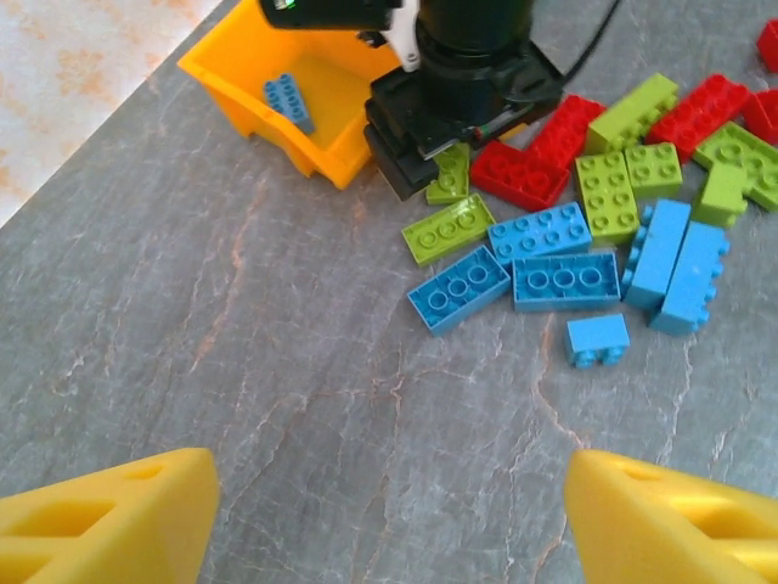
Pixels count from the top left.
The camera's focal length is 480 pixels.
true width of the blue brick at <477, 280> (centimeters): 3.6
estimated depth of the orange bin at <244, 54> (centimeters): 43.8
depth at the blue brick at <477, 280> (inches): 13.2
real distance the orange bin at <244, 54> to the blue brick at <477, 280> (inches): 12.0
